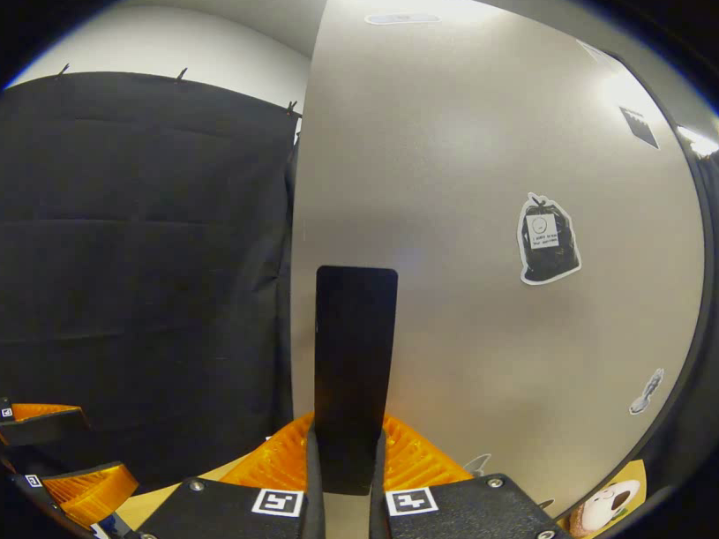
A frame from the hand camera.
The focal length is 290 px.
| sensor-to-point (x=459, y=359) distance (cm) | 13 |
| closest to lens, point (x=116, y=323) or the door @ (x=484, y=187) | door @ (x=484, y=187) |
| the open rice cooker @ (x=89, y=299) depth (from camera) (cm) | open rice cooker not visible |
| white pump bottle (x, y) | not in view |
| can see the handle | yes |
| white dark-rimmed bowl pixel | can't see any white dark-rimmed bowl |
